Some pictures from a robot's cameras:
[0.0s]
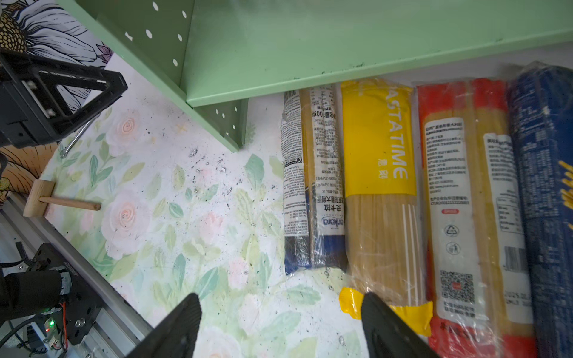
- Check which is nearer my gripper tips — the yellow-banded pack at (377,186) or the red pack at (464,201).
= yellow-banded pack
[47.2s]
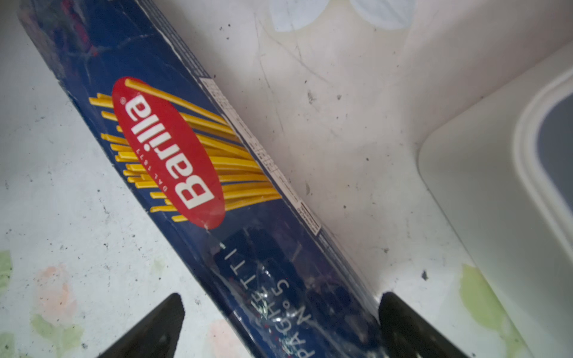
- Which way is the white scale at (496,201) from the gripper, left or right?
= right
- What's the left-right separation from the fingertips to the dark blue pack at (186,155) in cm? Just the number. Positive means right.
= -4.3
